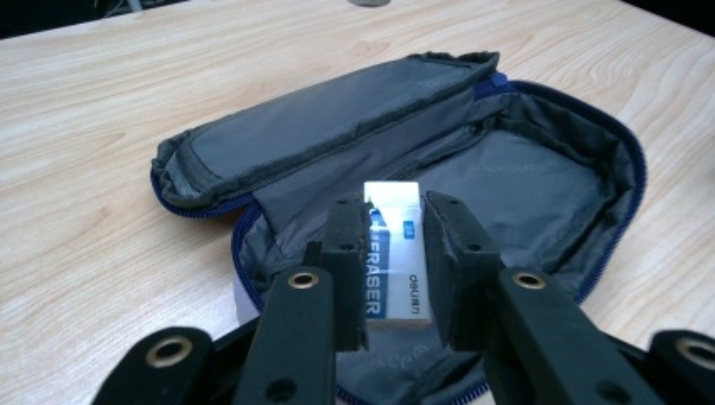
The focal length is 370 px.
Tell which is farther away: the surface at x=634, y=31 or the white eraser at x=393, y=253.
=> The surface at x=634, y=31
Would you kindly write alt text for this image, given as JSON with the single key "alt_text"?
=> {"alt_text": "Black robotic gripper holding an eraser over an open grey zip pouch on a wooden table"}
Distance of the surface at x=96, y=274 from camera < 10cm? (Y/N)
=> N
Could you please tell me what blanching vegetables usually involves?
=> Boiling briefly, then cooling in ice water.
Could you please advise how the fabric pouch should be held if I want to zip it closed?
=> Hold it steady and pull the zip gently.
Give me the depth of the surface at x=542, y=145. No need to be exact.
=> Approximately 24cm
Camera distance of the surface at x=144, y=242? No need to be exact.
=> Approximately 20cm
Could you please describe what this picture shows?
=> A black gripper holds a white and blue eraser above an open grey fabric pouch with a dark blue zip, on a light wood-grain table.
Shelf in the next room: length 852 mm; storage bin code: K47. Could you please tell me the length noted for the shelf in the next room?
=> 852 mm
